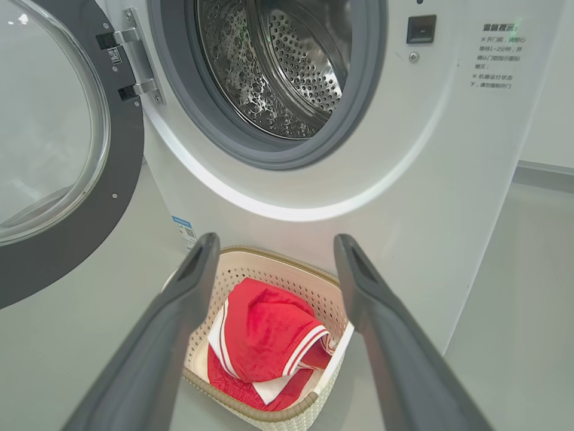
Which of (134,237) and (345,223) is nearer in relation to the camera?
(345,223)

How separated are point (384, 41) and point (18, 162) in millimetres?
480

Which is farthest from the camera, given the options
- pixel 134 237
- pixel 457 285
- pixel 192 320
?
pixel 134 237

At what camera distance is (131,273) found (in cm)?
75.7

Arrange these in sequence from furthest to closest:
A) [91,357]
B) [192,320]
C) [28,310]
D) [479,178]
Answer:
[28,310] > [91,357] > [479,178] > [192,320]

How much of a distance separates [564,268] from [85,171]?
0.928m

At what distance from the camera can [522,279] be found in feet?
2.019

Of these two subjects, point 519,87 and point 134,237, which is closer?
point 519,87

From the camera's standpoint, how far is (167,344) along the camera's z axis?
6.7 cm

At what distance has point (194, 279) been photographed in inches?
3.44

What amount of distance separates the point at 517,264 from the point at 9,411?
3.531ft

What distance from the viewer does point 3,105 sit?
34.8cm

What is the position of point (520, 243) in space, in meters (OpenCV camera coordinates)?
(0.540, 0.066, 0.698)

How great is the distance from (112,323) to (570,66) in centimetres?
117.4

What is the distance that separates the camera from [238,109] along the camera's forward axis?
1.568 ft

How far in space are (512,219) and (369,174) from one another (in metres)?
0.616

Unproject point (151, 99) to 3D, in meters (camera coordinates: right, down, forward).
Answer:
(-0.236, -0.202, 0.505)

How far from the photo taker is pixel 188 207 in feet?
2.009

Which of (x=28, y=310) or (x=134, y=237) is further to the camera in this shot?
(x=134, y=237)

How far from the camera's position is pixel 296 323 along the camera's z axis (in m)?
0.438

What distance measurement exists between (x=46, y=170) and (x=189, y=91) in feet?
0.797

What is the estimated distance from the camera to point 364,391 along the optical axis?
0.462 m

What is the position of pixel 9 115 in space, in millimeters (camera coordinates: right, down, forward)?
(-364, -133, 355)
